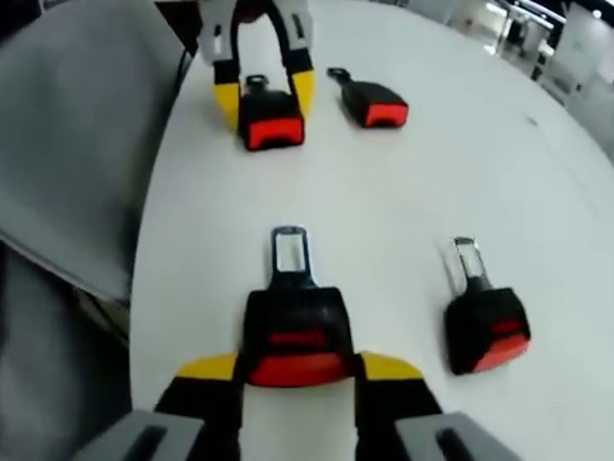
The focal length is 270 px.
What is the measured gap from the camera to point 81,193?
0.130 m

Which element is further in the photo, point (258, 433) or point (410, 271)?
point (410, 271)

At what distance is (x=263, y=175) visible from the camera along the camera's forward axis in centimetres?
20.2

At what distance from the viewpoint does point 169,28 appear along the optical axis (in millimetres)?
321

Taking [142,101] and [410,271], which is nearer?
[410,271]

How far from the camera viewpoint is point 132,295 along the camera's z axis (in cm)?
13.9

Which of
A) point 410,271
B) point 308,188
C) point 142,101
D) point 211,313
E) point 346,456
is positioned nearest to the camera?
point 346,456

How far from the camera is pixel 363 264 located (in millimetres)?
163

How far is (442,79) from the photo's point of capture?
378 mm

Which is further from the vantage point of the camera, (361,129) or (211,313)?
(361,129)

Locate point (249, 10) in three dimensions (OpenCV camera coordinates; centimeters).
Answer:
(-5.0, -21.1, 19.1)

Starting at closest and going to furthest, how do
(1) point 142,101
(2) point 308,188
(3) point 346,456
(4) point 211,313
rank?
(3) point 346,456 → (4) point 211,313 → (2) point 308,188 → (1) point 142,101

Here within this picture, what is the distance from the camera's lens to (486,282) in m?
0.143

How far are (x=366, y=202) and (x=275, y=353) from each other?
4.99 inches

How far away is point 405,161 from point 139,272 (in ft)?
0.745

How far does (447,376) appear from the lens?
12.5 cm

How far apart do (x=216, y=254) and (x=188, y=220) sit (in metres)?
0.037

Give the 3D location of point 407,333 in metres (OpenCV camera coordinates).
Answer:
(0.059, 0.059, 0.140)

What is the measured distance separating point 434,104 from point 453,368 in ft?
1.053

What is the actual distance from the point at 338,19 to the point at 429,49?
0.930 feet

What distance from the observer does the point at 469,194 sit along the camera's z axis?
209mm

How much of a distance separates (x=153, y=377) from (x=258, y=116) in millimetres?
195

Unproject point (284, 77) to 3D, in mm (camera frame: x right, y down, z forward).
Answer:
(-27, -201, 313)
